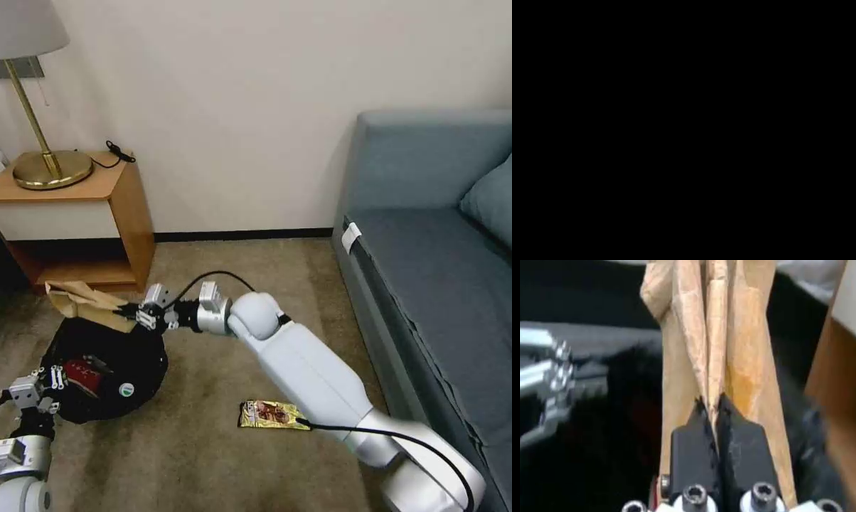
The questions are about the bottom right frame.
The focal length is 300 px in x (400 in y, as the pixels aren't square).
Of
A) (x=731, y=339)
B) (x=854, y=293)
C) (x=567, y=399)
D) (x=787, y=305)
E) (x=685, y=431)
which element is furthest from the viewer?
(x=787, y=305)

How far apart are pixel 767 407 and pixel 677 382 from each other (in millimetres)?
45

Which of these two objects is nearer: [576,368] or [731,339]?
[731,339]

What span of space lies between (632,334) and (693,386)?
0.60 metres

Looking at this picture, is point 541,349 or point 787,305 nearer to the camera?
point 541,349

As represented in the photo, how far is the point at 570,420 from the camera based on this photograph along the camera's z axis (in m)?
0.25

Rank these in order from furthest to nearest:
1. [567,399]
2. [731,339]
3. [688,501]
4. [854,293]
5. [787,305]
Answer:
[787,305]
[854,293]
[567,399]
[731,339]
[688,501]

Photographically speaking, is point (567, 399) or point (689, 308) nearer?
point (689, 308)

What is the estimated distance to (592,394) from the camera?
232 mm

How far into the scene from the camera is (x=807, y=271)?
72.0 centimetres

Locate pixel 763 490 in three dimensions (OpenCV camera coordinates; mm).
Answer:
(22, 24, 88)

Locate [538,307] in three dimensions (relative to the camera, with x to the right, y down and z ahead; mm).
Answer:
(-324, -125, 659)

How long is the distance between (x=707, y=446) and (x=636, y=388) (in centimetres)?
16.4

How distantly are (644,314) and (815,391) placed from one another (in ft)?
1.46

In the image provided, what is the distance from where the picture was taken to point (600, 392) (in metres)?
0.23

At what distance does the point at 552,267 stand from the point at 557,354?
465mm

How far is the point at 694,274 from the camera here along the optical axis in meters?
0.14

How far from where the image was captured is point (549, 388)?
0.21 meters

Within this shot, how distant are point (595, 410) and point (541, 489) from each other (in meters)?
0.07

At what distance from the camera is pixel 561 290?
2.141 ft

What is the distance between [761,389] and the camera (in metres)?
0.15

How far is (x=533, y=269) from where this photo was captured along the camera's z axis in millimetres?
622

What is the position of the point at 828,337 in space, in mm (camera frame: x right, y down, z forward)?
(323, -82, 711)
